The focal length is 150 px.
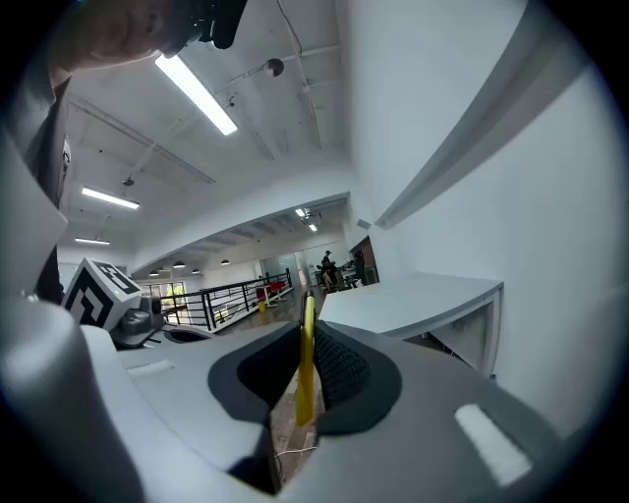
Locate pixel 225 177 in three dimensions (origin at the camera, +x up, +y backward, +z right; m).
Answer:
(1.584, -2.689, -1.841)

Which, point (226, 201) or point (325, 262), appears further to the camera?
point (325, 262)

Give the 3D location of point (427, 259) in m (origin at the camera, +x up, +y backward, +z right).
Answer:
(-0.067, -1.176, 1.043)

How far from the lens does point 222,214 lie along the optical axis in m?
2.653

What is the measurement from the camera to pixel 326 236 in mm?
5452

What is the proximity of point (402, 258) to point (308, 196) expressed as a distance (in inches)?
67.17

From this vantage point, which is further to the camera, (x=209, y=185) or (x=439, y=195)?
(x=209, y=185)

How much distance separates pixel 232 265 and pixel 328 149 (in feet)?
15.737

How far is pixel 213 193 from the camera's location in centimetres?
272.5

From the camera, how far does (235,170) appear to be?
265.4 cm

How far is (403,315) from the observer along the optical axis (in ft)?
1.967

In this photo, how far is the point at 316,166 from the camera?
238.7 centimetres

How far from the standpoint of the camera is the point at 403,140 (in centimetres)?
79.3

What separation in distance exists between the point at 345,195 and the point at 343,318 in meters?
2.137

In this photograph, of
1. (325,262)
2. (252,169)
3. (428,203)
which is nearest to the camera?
(428,203)

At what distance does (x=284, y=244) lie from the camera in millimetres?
5393

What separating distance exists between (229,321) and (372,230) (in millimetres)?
3790
